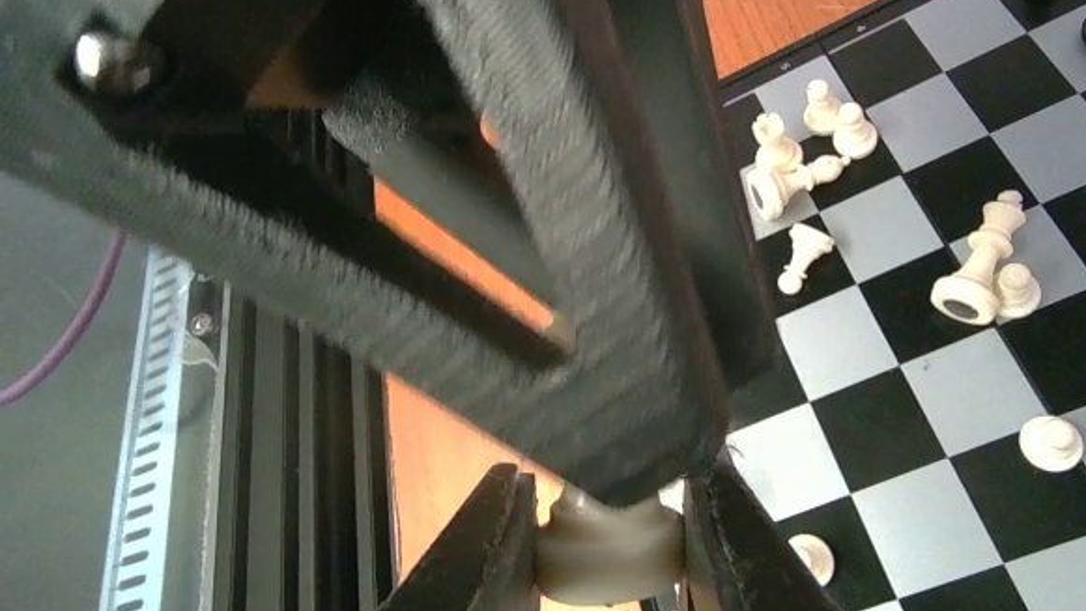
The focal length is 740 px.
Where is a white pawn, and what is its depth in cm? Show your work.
Pixel: (853, 141)
Opposite edges: (851, 158), (861, 108)
Size in pixels = √((861 − 851)² + (158 − 108)²) = 51 px
Real size ≈ 1.8 cm
Depth = focal length × real size ÷ size in pixels = 740 × 1.8 ÷ 51 = 26.1 cm
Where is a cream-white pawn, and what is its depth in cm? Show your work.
Pixel: (1049, 440)
Opposite edges: (1051, 417), (1051, 471)
Size in pixels = 471 − 417 = 54 px
Real size ≈ 1.5 cm
Depth = focal length × real size ÷ size in pixels = 740 × 1.5 ÷ 54 = 20.6 cm
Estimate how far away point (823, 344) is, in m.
0.25
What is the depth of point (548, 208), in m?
0.06
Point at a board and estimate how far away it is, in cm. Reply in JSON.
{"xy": [1002, 574], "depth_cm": 20.7}
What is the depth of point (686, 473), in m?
0.07
